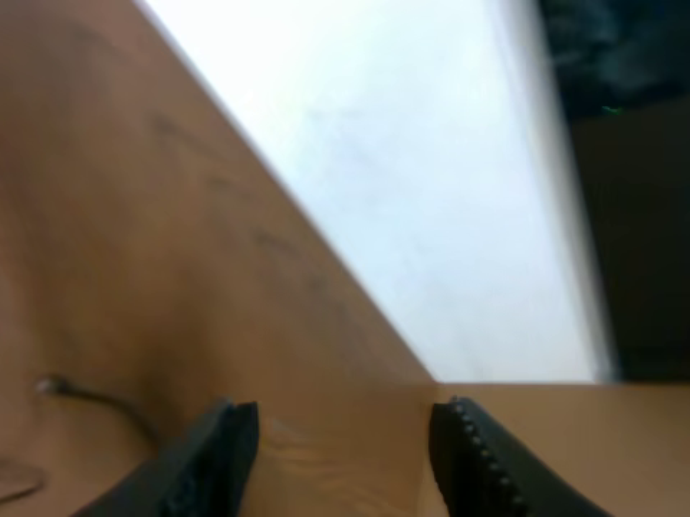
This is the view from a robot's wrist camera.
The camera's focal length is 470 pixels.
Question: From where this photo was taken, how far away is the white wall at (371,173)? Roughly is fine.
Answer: 0.64 metres

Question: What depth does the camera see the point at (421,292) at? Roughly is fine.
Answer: 0.85 metres

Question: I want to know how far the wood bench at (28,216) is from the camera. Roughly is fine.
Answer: 0.40 metres

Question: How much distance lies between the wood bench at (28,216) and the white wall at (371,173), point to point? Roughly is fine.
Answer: 0.40 metres

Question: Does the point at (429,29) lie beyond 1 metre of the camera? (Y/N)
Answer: N

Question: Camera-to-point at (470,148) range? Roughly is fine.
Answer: 0.57 metres

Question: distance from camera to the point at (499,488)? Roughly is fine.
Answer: 0.06 metres

